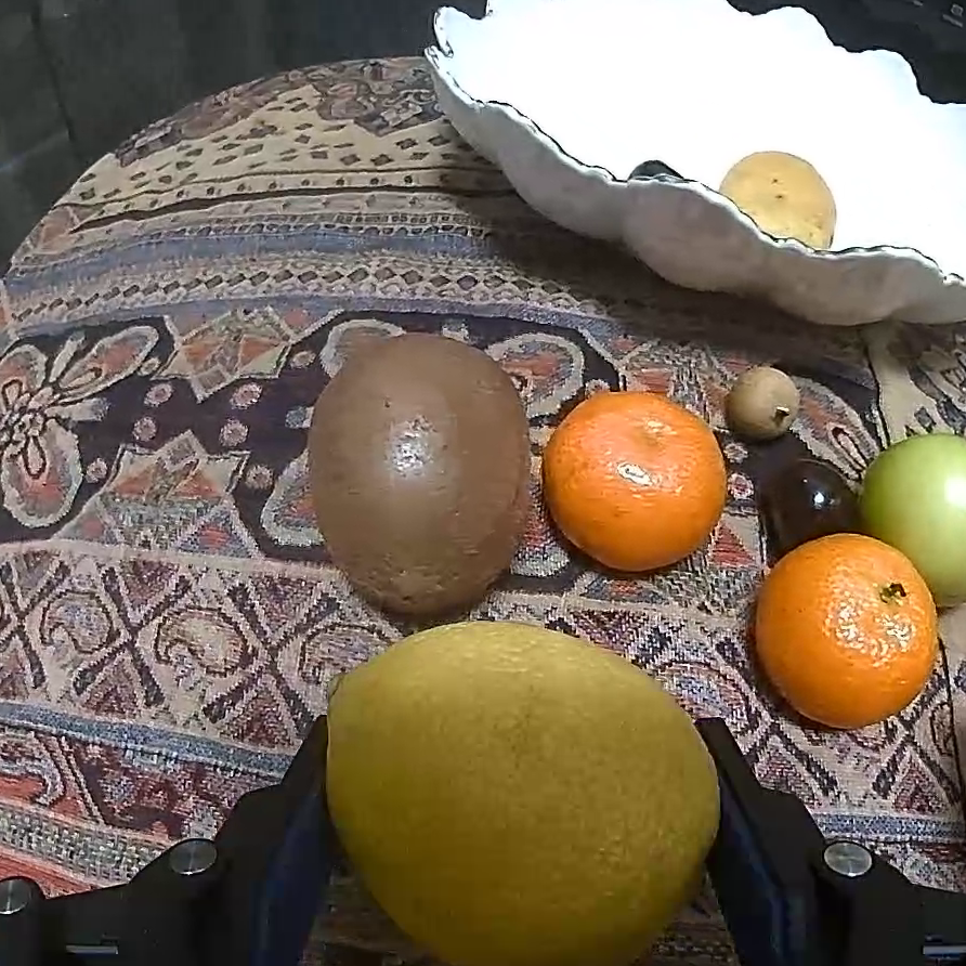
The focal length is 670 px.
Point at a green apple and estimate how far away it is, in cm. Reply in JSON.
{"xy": [938, 500], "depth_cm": 14.5}
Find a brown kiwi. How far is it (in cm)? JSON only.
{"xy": [420, 461], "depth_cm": 13.0}
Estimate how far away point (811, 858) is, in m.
0.07
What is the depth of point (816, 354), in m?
0.22
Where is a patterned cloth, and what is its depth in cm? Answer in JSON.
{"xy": [78, 623], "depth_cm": 15.4}
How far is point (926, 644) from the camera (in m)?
0.13
